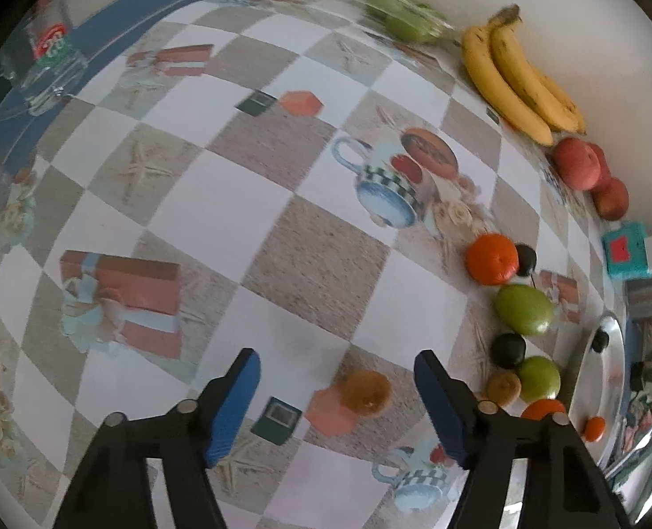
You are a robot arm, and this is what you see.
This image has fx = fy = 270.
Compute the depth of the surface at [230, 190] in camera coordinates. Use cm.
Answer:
approx. 14.7 centimetres
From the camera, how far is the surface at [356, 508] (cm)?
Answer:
approx. 11.8 centimetres
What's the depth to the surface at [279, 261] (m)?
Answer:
approx. 0.144 metres
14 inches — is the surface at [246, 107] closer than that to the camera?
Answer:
yes
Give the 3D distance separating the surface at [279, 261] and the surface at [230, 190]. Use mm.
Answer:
approx. 51 millimetres
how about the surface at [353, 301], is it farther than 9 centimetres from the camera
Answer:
yes
